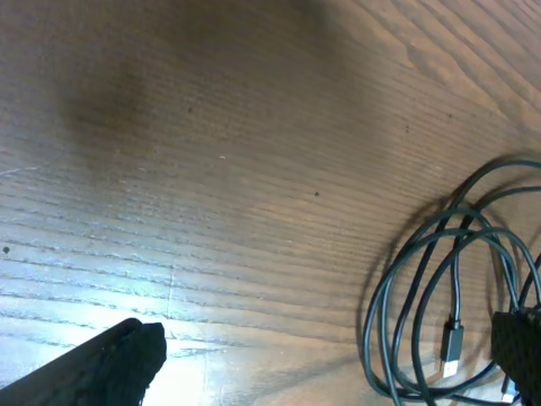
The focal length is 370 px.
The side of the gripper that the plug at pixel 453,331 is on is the right.
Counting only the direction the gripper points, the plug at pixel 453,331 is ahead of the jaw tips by one hundred thirty-one millimetres.
